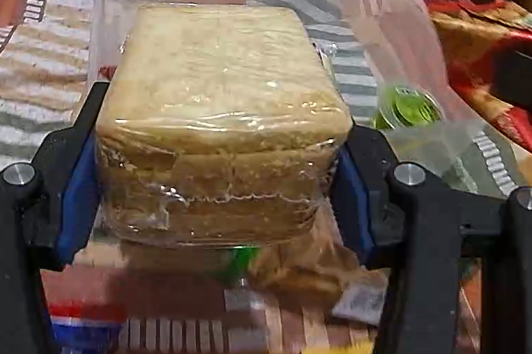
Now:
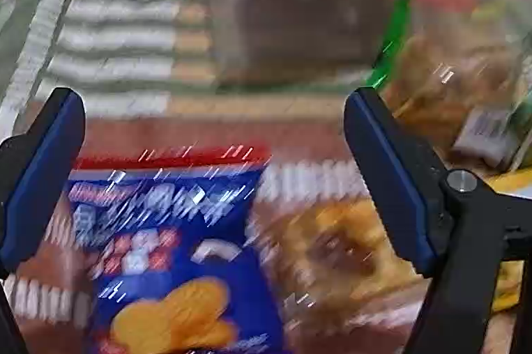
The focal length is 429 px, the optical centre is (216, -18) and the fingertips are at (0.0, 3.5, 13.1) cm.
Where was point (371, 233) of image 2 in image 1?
out of view
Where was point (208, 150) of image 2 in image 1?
[66, 302]
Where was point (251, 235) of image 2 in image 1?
out of view
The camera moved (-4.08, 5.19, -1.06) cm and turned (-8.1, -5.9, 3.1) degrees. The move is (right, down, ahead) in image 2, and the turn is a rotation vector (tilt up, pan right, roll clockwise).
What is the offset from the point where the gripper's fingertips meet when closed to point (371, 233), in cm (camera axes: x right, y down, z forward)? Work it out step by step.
In image 1: out of view, so can't triangulate
Depth by eye ≈ 14.3 cm
Right of the camera ≈ 6.2 cm
Down from the camera ≈ 10.1 cm
Offset = (right, down, depth) - fingertips = (6.2, 10.1, 14.3) - (0.0, 3.5, 13.1) = (6.2, 6.6, 1.2) cm
Is that point where the fingertips would close? no
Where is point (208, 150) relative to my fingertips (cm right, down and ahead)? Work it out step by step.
In image 1: (66, 302)
Lens distortion: too large to triangulate
Depth by eye ≈ 18.5 cm
Right of the camera ≈ -0.4 cm
Down from the camera ≈ 7.7 cm
Offset = (right, down, depth) - fingertips = (-0.4, 7.7, 18.5) - (0.0, 3.5, 13.1) = (-0.4, 4.2, 5.4) cm
Is that point where the fingertips would close? no
